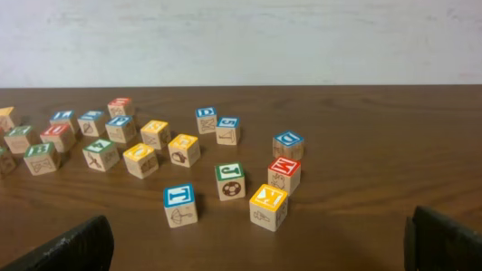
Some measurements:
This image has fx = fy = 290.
Seen by the camera, which item is not farther right, the yellow block located at <268, 207> or the blue block located at <180, 203>?
The blue block.
To bring the blue block located at <180, 203> within the gripper's grasp, should the gripper travel toward the camera image's right side?
No.
